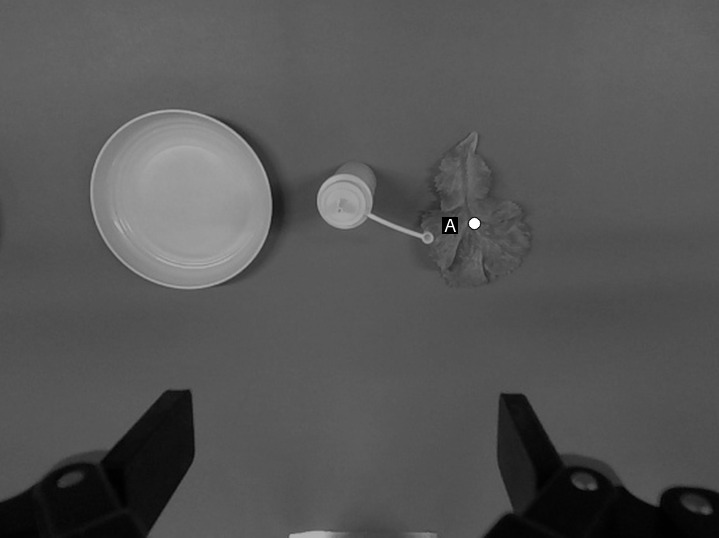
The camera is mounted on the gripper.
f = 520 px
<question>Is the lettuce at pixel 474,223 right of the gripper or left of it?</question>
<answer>Right</answer>
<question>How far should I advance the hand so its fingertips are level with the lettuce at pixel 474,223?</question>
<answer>About 0.41 metres</answer>
